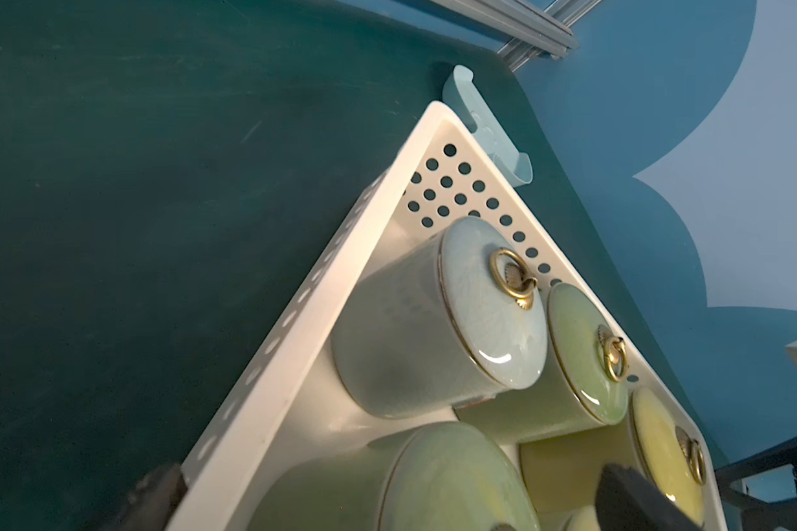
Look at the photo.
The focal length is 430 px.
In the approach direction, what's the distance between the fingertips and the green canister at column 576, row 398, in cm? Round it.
9 cm.
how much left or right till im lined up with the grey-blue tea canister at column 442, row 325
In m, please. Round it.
0.02 m right.
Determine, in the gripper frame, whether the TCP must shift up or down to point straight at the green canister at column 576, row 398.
Down.
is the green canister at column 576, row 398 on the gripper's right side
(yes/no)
Yes.
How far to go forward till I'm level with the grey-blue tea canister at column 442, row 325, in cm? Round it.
8 cm.
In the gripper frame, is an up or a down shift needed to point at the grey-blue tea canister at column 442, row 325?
Down.
